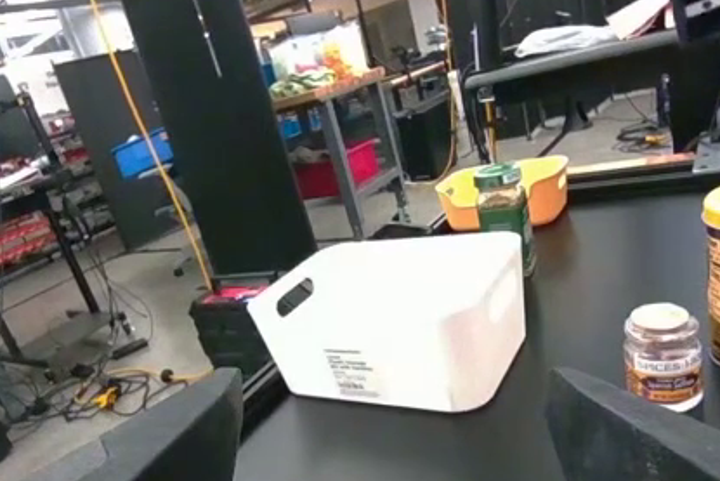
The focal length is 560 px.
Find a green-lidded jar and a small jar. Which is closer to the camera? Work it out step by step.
Green-lidded jar: pixel (504, 202), depth ~ 53.4 cm
Small jar: pixel (661, 327), depth ~ 31.5 cm
Comparison: 31.5 < 53.4
Answer: small jar
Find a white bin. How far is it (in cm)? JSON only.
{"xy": [403, 332], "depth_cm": 36.6}
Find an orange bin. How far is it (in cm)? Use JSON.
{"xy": [542, 171], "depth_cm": 68.1}
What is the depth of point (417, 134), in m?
4.387
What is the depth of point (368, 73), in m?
3.141
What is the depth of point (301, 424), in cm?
42.9
